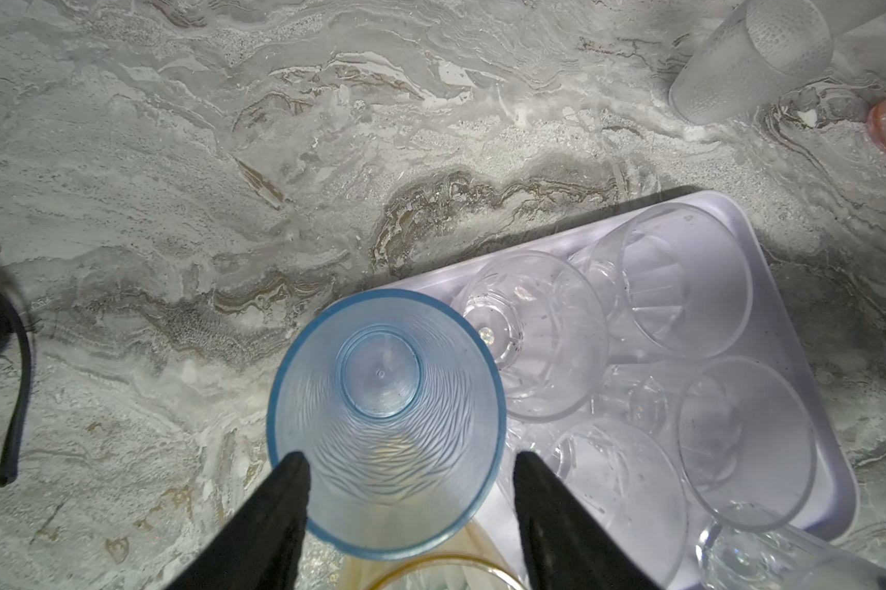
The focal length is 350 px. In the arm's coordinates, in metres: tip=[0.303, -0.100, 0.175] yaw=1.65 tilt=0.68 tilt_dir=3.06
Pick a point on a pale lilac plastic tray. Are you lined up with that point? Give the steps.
Pale lilac plastic tray: pixel (767, 341)
Going straight down, the gripper lands at: (402, 437)
Error right in the picture ≈ 0.320 m
Error up in the picture ≈ 0.036 m
Picture right, in the arm's axes = (cos(yaw), sin(yaw)) = (cos(1.65), sin(1.65)) = (-0.079, 0.997)
Picture up, in the arm's axes = (-sin(yaw), cos(yaw)) = (-0.997, -0.079)
Move = error right × picture right + error up × picture up = 0.320 × (-0.079, 0.997) + 0.036 × (-0.997, -0.079) = (-0.061, 0.316) m
Target = tip + move = (0.303, -0.100) + (-0.061, 0.316) = (0.242, 0.216) m
Distance to move = √((-0.061)² + 0.316²) = 0.322 m
Lined up (within 0.02 m)? 0.322 ≥ 0.02, so no
